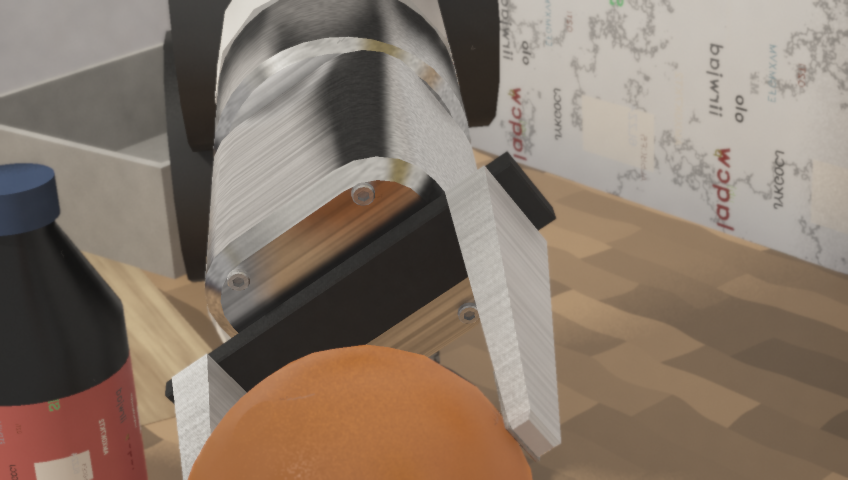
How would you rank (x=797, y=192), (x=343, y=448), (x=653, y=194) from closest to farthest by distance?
(x=343, y=448)
(x=797, y=192)
(x=653, y=194)

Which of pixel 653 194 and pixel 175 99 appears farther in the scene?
pixel 653 194

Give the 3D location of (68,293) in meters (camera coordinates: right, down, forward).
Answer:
(-0.110, 0.017, 0.481)

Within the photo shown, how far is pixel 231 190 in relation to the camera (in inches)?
14.10

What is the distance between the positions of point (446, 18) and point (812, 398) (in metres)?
0.281

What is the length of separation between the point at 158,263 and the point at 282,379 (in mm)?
555

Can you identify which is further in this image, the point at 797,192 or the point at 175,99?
the point at 797,192

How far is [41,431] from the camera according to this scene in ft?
1.580

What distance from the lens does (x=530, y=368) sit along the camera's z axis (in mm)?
276

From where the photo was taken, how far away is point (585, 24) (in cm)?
91.9

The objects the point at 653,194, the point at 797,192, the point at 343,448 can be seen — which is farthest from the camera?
the point at 653,194

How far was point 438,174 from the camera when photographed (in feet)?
1.115

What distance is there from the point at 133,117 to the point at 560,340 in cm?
40.3

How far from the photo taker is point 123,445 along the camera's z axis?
1.650 ft

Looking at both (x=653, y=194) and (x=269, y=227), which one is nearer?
(x=269, y=227)

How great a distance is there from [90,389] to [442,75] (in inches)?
6.63

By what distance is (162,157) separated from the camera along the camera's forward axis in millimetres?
980

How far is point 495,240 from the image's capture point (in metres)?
0.302

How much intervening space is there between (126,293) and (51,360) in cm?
31.7

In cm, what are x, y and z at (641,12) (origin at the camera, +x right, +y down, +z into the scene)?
(12.3, -12.9, 87.9)

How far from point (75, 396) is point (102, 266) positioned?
0.349 metres

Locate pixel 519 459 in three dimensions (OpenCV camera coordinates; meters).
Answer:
(0.016, 0.037, 0.263)

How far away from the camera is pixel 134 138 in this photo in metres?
1.007
